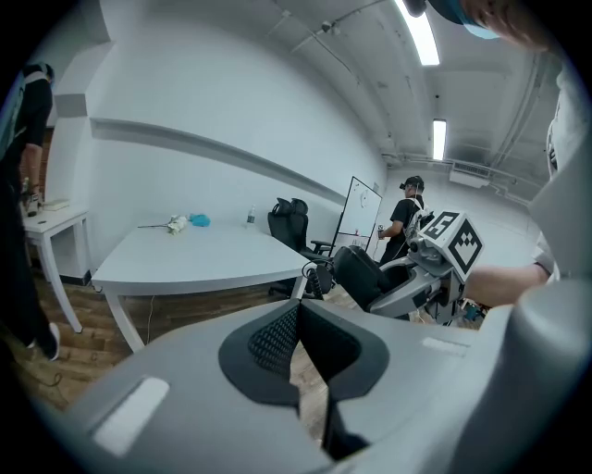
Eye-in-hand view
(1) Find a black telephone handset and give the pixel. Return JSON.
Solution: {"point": null}
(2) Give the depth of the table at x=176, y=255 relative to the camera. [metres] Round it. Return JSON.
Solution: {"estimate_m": 0.5}
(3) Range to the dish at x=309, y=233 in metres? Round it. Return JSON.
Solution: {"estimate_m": null}
